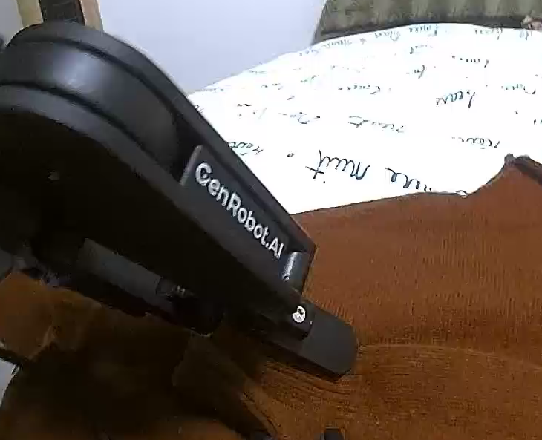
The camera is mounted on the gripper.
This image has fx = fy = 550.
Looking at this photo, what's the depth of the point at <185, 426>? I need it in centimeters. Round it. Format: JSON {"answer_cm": 16}
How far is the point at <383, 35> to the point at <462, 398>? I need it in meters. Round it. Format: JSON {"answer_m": 0.55}
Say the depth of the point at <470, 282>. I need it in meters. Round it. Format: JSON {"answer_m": 0.21}
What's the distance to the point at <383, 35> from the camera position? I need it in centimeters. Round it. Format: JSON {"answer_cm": 63}
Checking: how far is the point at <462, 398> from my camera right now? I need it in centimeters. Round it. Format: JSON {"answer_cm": 16}
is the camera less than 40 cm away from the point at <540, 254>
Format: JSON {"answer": true}
